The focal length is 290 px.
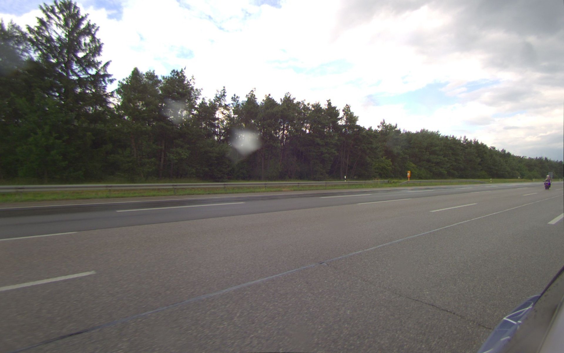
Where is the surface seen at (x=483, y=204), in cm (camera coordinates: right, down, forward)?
(1058, 152, 1500)

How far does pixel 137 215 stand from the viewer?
33.1ft

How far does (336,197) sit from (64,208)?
547 inches

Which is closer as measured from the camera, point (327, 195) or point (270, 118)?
point (327, 195)

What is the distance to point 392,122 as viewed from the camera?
71277mm

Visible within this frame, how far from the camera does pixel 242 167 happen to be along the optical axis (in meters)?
41.7

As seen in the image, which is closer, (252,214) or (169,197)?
(252,214)

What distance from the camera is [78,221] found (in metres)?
8.69

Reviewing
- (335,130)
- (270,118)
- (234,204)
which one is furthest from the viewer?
(335,130)

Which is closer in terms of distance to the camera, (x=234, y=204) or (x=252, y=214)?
(x=252, y=214)

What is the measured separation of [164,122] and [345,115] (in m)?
39.5

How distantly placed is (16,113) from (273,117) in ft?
88.8

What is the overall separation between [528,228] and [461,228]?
199 centimetres

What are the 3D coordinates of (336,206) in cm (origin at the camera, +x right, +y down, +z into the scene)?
(271, 146, 1351)

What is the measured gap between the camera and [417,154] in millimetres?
76945

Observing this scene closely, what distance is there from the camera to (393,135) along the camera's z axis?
68.3 metres

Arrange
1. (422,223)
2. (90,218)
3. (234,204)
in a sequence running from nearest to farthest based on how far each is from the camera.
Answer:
1. (422,223)
2. (90,218)
3. (234,204)

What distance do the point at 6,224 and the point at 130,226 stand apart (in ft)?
11.6

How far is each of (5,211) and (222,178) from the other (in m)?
24.4

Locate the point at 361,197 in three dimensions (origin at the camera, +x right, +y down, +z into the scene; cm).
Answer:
(524, 147, 1842)

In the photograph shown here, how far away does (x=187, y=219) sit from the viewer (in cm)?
929

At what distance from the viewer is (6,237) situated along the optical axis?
21.5 ft

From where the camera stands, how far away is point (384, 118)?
7400cm
